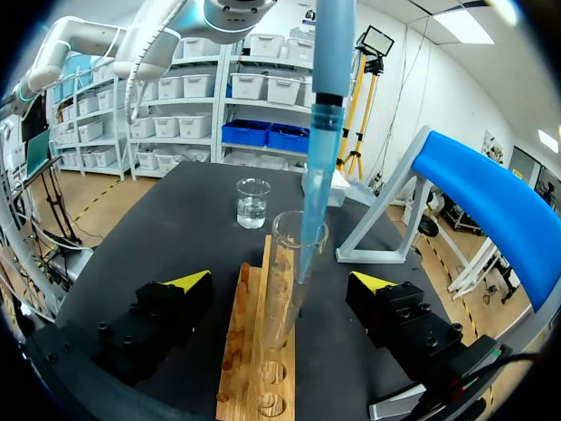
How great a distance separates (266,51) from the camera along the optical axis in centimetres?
121.3

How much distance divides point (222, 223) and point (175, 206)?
0.132 meters

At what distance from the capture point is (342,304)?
26.0 cm

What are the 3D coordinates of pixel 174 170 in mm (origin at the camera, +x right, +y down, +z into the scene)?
(-353, -131, 554)

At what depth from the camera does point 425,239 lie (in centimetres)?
176.6

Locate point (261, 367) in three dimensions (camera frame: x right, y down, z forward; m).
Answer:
(-0.015, 0.121, 0.110)

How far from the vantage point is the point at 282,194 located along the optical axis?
1.706 feet

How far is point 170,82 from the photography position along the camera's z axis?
1.345m

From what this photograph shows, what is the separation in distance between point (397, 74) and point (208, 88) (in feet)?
7.379

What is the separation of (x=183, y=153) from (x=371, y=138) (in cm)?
227.9

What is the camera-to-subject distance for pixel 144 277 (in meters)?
0.234

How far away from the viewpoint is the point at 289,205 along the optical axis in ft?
1.561

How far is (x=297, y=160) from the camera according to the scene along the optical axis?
2212mm

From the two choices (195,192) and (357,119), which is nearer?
(195,192)

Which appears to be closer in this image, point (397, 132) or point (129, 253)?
point (129, 253)

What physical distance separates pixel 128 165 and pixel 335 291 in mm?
2785

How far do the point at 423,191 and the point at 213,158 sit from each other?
1.851 metres

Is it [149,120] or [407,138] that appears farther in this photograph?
[407,138]

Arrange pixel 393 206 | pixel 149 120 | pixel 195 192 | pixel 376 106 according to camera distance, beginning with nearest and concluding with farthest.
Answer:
pixel 195 192
pixel 149 120
pixel 376 106
pixel 393 206

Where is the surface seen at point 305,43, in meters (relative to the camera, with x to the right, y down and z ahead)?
(0.212, -1.437, 1.172)

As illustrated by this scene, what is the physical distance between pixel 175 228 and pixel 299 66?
1633 millimetres

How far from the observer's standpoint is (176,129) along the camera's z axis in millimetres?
1677

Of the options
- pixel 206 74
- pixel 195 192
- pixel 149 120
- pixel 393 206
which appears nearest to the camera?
pixel 195 192
